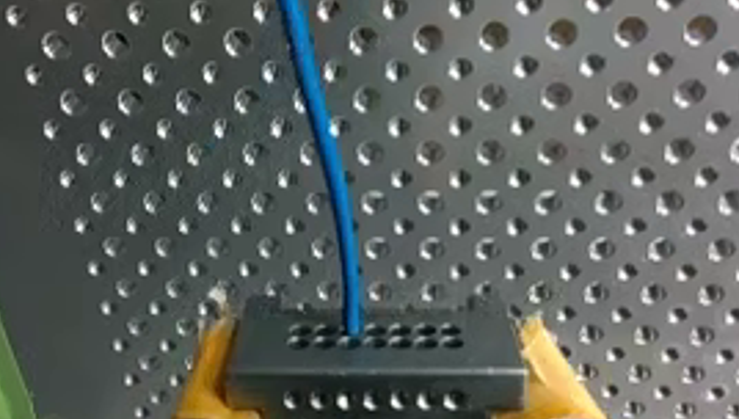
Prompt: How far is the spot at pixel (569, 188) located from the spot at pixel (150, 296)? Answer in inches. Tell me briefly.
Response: Straight-line distance, the spot at pixel (569, 188) to the spot at pixel (150, 296): 6.6 in.

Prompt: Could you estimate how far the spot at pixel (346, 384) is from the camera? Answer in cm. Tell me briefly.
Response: The distance from the camera to the spot at pixel (346, 384) is 11.2 cm.

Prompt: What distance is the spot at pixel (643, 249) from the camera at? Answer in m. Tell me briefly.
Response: In this image, the depth of the spot at pixel (643, 249) is roughly 0.296 m.

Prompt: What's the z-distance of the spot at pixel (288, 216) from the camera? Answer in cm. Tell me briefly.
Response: Seen from the camera, the spot at pixel (288, 216) lies at a depth of 30.2 cm.

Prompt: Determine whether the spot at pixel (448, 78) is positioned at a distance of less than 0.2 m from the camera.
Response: no

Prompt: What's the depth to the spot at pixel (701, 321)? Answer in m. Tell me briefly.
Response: Relative to the camera, the spot at pixel (701, 321) sits at a depth of 0.312 m.

